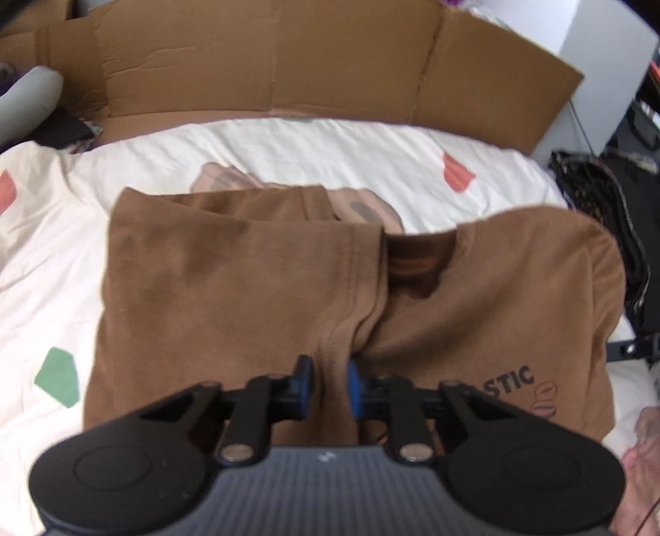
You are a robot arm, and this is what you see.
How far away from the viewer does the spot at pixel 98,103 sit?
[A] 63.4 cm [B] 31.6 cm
B
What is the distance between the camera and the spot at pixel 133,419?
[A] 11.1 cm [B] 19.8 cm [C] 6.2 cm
C
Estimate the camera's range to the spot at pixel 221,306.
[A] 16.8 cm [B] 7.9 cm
A
